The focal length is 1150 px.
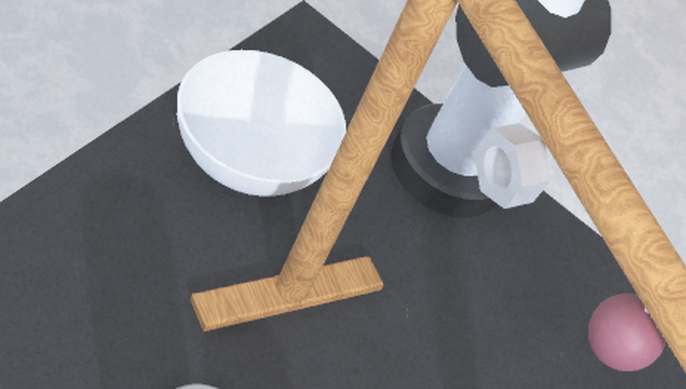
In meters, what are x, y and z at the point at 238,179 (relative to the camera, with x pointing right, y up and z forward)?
(-0.083, 0.012, 0.925)

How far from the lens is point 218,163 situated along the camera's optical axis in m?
0.920

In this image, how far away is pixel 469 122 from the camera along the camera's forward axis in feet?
3.213

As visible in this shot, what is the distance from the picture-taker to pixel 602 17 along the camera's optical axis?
912 mm

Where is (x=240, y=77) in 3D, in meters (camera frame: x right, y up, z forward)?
(-0.089, 0.102, 1.018)

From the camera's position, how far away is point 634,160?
2.502 meters

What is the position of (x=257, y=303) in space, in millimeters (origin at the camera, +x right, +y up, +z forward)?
(-67, -86, 905)

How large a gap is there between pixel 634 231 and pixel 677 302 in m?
0.041

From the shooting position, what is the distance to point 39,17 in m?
2.227

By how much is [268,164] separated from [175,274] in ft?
0.475

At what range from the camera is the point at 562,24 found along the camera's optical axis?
88.9 cm

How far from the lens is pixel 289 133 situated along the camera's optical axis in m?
1.027

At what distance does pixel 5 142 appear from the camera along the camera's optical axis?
79.80 inches

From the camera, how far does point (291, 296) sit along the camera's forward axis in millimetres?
909
